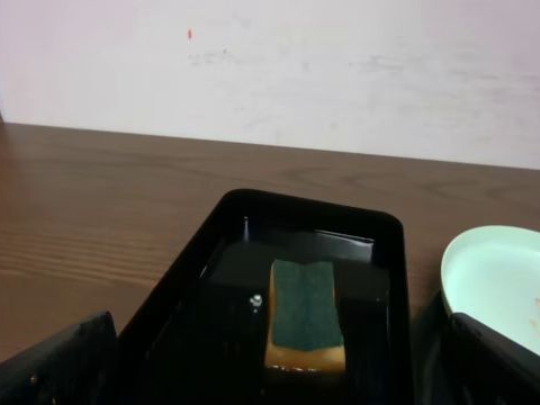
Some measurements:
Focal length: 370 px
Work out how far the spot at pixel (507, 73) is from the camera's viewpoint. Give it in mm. ~514 mm.
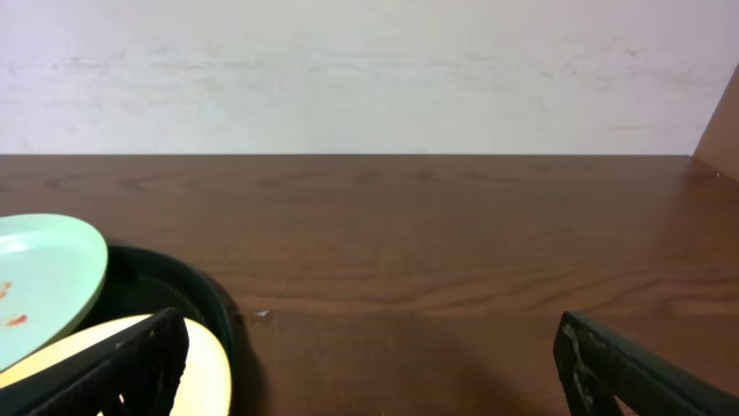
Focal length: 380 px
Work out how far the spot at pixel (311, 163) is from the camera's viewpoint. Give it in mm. ~578 mm.
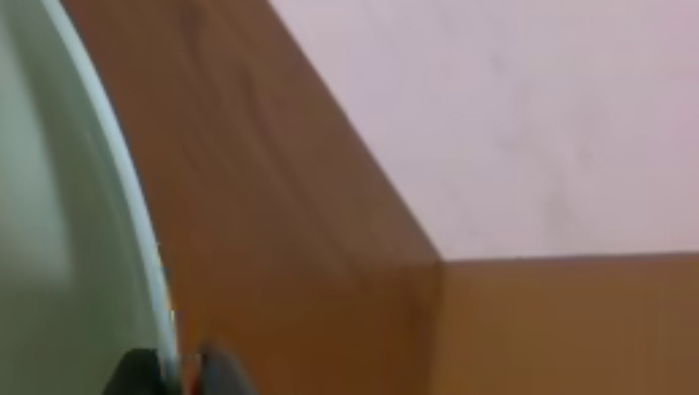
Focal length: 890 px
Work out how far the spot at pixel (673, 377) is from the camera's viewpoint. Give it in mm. ~794 mm.
